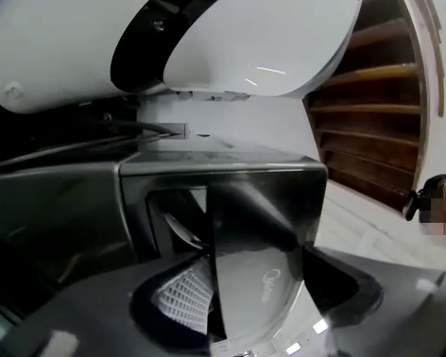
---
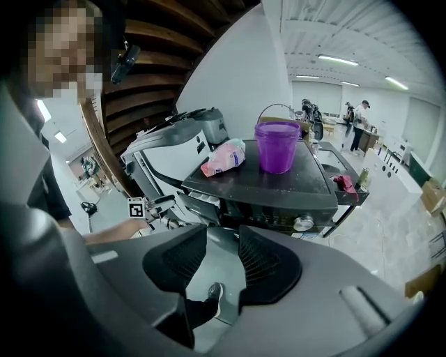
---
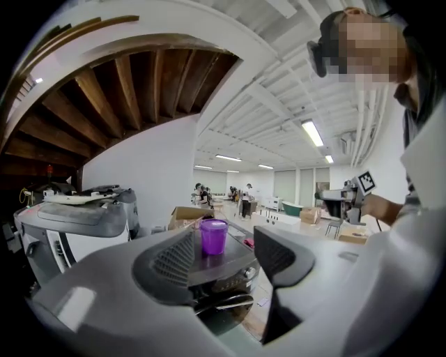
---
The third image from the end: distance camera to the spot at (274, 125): 144.7 centimeters
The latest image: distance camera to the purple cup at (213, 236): 52.2 centimeters
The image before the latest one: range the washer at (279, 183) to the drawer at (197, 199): 30.9 centimeters
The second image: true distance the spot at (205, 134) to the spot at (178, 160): 70.2 centimeters
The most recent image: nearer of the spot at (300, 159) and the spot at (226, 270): The spot at (226, 270)
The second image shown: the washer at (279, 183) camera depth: 35.1 centimeters
